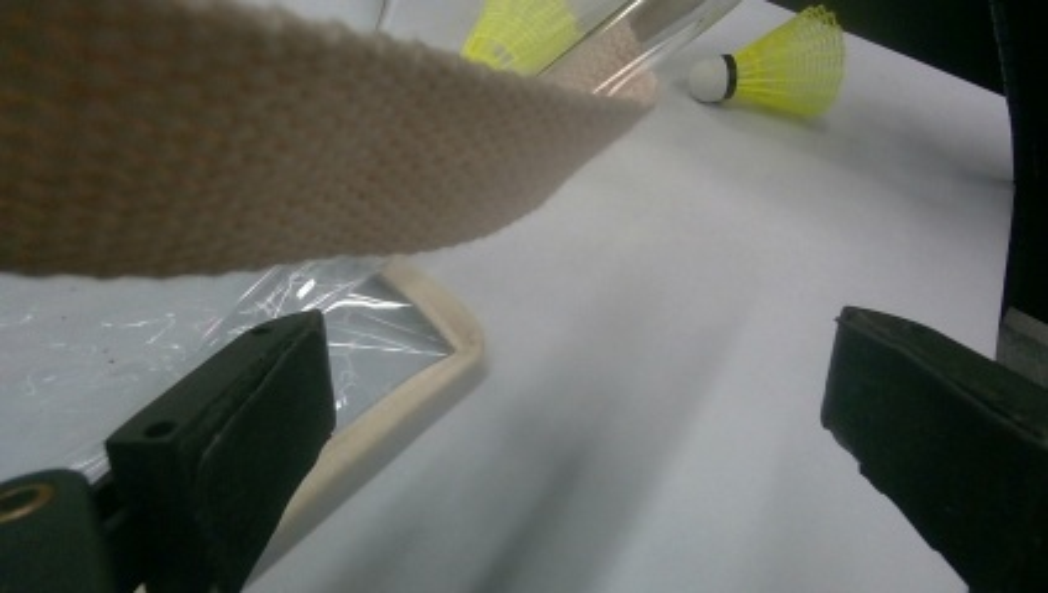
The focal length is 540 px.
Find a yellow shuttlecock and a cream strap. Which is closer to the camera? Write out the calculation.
Yellow shuttlecock: pixel (784, 72), depth ≈ 31.7 cm
Cream strap: pixel (233, 137), depth ≈ 3.4 cm
Compare the depths: 3.4 < 31.7
Answer: cream strap
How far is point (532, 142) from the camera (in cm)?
6.0
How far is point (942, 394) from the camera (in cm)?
6.9
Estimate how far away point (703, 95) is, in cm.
32.8
